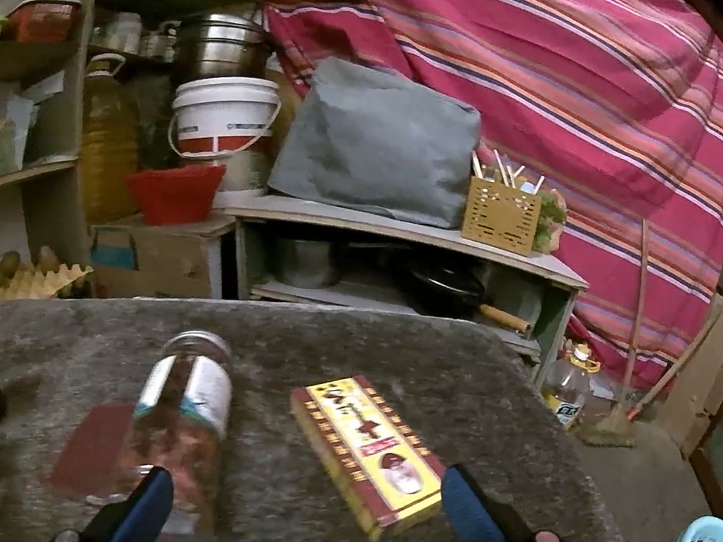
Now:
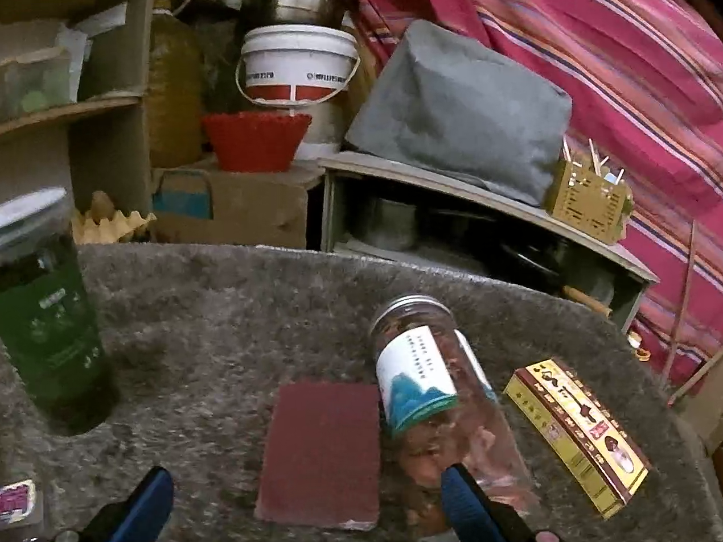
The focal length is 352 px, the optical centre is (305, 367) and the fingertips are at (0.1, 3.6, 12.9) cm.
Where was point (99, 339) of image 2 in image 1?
out of view
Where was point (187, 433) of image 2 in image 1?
[34, 438]
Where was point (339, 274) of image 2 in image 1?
[181, 318]
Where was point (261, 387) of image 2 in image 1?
[87, 409]
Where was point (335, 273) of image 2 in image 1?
[179, 317]
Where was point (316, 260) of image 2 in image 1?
[166, 307]
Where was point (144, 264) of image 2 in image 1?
[48, 316]
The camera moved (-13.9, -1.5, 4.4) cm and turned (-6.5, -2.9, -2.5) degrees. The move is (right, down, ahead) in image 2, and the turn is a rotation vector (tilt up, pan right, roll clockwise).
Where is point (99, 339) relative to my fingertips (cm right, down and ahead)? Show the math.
Same point in image 1: out of view, so can't triangulate
Estimated depth ≈ 17.3 cm
Right of the camera ≈ -11.6 cm
Down from the camera ≈ -1.6 cm
Offset = (right, down, depth) − fingertips = (-11.6, -1.6, 17.3) − (0.1, 3.6, 12.9) = (-11.7, -5.2, 4.4) cm
Between the fingers? no
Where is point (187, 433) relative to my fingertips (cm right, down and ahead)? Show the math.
Same point in image 1: (34, 438)
Lens distortion: too large to triangulate
Estimated depth ≈ 18.0 cm
Right of the camera ≈ -6.4 cm
Down from the camera ≈ 3.6 cm
Offset = (right, down, depth) − fingertips = (-6.4, 3.6, 18.0) − (0.1, 3.6, 12.9) = (-6.5, 0.0, 5.1) cm
Between the fingers? no
